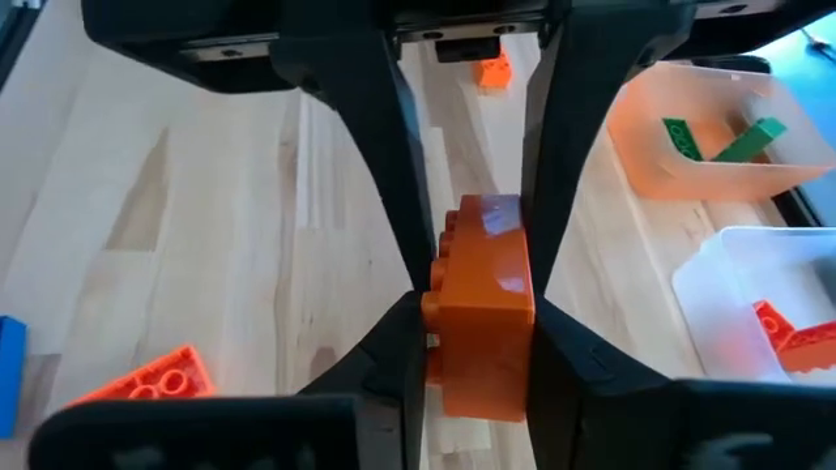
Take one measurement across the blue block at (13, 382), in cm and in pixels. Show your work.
True size ≈ 6.4 cm
Endpoints: (13, 319), (13, 436)
Apparent size = 436 - 319 = 117 px
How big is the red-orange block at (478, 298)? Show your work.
True size ≈ 6.1 cm
Endpoints: (478, 196), (478, 417)
Apparent size = 417 - 196 = 221 px
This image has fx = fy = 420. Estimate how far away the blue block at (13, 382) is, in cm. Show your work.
Depth = focal length · true size / apparent size = 420 · 6.4 / 117 = 23.0 cm
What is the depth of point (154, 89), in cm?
36.2
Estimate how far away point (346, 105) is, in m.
0.106
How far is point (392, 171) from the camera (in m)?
0.108
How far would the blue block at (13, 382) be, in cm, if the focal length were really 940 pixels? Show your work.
Depth = focal length · true size / apparent size = 940 · 6.4 / 117 = 51.4 cm
